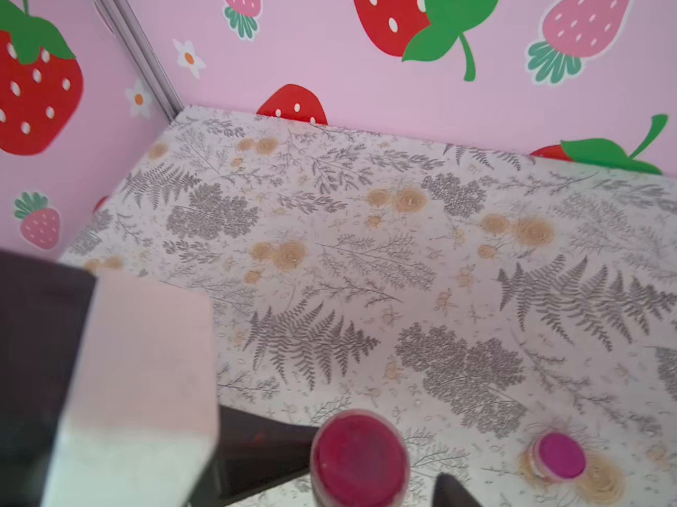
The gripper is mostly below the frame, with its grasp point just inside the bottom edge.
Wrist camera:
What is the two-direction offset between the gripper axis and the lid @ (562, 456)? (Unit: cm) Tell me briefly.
The gripper should go 20 centimeters right and 14 centimeters down.
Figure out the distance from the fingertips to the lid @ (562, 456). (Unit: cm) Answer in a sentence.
The distance separating the lid @ (562, 456) from the fingertips is 28 centimeters.
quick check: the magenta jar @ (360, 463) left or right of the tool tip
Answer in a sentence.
Horizontally, the magenta jar @ (360, 463) is offset from the gripper to the right.
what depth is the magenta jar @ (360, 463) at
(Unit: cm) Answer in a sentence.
Measured from the camera, the magenta jar @ (360, 463) is 11 centimeters away.
